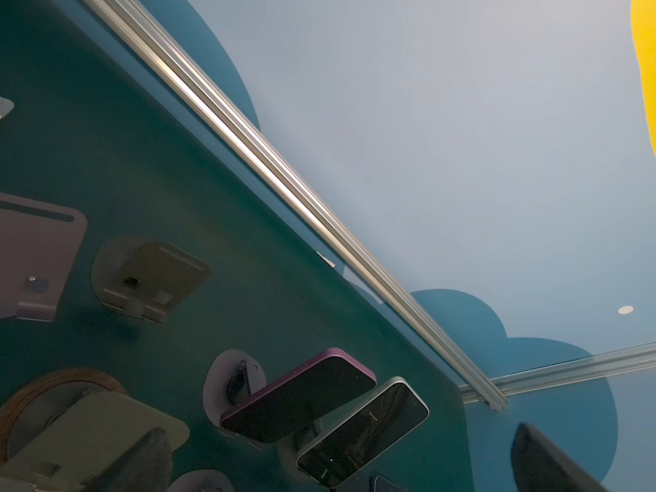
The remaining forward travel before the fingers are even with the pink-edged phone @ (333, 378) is fifteen centimetres.
